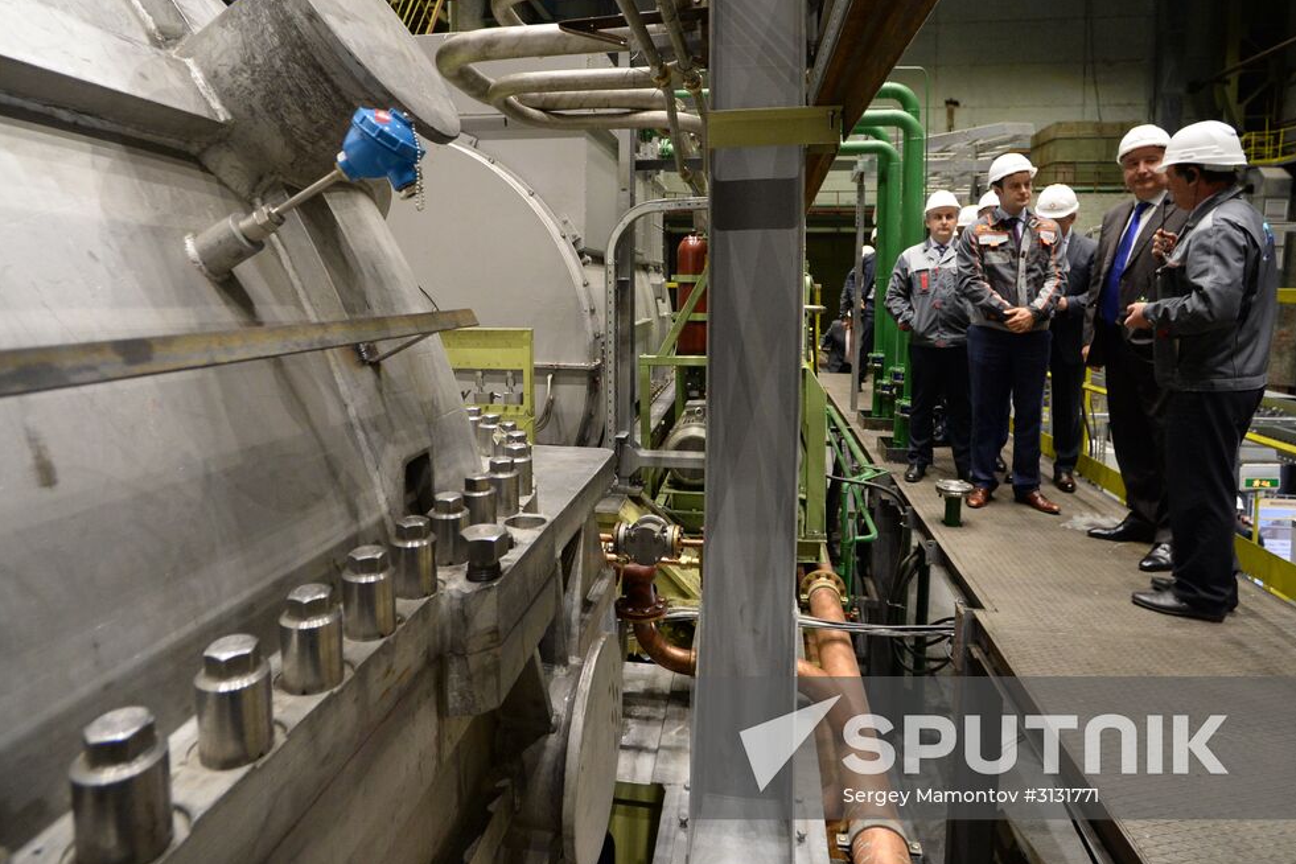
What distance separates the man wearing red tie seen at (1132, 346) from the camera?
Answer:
10.8ft
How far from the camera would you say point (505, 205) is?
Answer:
14.2ft
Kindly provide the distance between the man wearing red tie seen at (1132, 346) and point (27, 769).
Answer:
11.8ft
